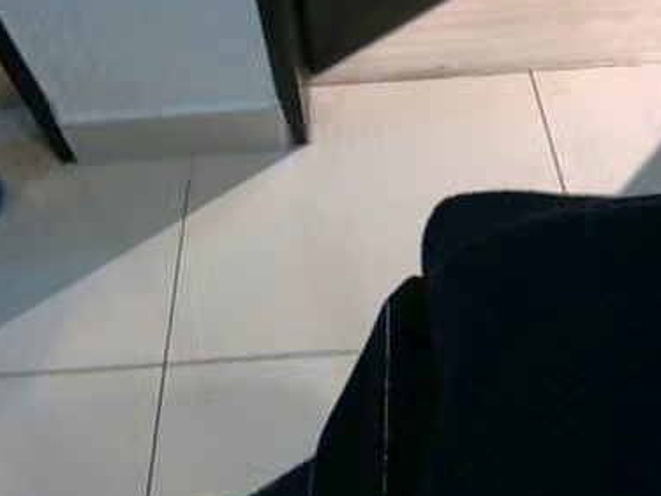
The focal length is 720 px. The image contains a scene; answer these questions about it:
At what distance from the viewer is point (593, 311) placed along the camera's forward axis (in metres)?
0.07

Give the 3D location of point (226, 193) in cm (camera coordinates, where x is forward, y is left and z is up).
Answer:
(110.6, 15.6, 8.4)

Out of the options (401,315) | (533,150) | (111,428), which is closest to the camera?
(401,315)

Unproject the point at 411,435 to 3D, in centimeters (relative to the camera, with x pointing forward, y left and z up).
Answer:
(7.4, -0.8, -1.9)

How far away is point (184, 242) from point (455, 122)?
1.508 ft

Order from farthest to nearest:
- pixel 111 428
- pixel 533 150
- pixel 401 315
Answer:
pixel 533 150, pixel 111 428, pixel 401 315

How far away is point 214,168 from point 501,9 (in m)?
0.60

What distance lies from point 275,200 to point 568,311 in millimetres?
1030

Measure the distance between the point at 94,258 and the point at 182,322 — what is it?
0.584ft

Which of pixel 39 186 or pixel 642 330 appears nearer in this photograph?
pixel 642 330

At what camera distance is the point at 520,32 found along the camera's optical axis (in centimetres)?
123.2

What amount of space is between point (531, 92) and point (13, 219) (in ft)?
2.73

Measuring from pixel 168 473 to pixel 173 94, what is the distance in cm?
52.4

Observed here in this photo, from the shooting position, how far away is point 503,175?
3.499 ft

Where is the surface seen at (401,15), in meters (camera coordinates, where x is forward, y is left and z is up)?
(1.256, -0.126, 0.416)

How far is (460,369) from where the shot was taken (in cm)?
7.0

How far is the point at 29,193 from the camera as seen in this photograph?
3.743 ft

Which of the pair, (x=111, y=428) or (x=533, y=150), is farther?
(x=533, y=150)

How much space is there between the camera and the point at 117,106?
108.6 centimetres

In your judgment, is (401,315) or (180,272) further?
(180,272)

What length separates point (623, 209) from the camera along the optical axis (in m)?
0.08

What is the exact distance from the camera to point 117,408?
3.070ft

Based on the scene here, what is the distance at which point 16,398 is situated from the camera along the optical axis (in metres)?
0.96
